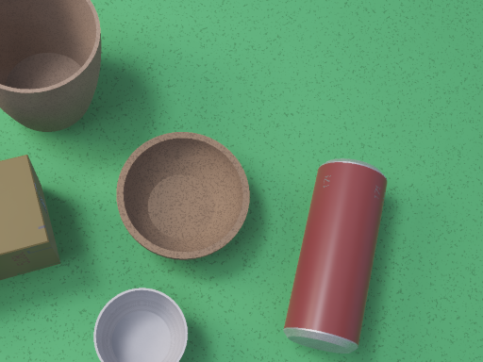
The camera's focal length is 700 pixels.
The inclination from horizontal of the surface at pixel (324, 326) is 9 deg.
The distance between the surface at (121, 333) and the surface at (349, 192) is 7.5 inches.
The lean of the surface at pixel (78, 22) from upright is 6 deg.
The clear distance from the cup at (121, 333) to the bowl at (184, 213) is 1.0 inches.
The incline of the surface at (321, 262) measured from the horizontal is 33 deg.
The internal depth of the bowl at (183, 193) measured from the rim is 1.3 inches.
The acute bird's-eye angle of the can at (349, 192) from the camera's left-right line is 76 deg.
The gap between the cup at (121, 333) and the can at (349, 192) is 2.7 inches.
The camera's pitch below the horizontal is 70 deg.
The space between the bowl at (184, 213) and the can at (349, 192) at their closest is 1.8 inches.
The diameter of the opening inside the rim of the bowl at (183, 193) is 3.4 inches.
